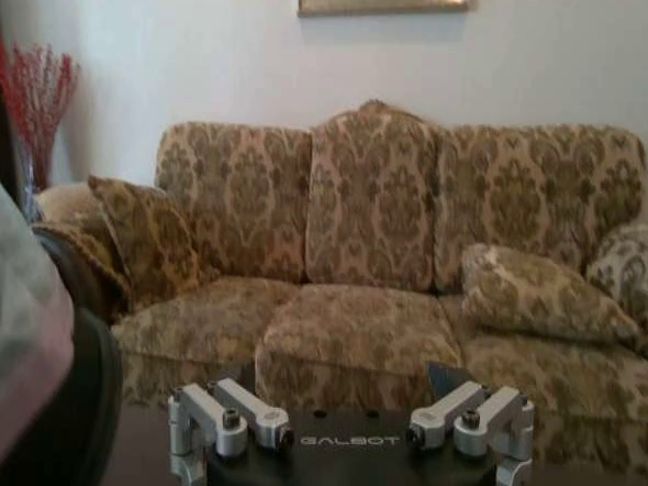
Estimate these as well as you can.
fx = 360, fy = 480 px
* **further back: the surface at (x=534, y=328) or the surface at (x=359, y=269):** the surface at (x=359, y=269)
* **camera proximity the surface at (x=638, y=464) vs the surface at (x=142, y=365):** the surface at (x=638, y=464)
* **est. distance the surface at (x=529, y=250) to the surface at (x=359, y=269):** 66 cm
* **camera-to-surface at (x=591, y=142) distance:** 138 cm
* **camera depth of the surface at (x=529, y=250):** 138 cm
